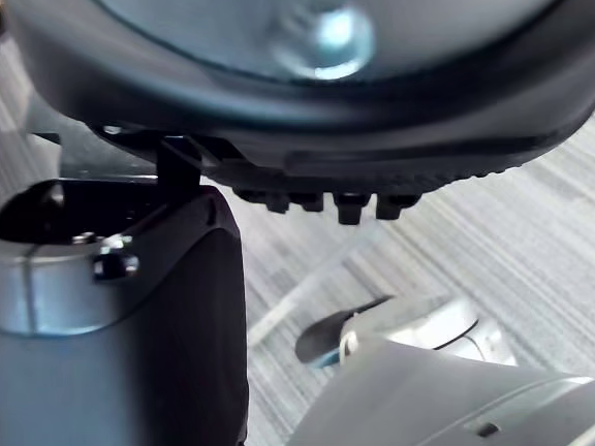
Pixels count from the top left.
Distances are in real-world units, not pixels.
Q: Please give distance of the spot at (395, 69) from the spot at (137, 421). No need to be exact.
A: roughly 3in
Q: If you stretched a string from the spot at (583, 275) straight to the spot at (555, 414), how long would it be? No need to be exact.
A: roughly 22in
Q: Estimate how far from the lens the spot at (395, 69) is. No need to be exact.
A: roughly 2in
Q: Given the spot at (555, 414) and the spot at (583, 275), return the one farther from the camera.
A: the spot at (583, 275)
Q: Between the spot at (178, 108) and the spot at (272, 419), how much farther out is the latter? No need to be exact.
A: roughly 19in
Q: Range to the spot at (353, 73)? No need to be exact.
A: roughly 2in
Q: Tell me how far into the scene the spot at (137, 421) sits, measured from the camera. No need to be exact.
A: roughly 2in
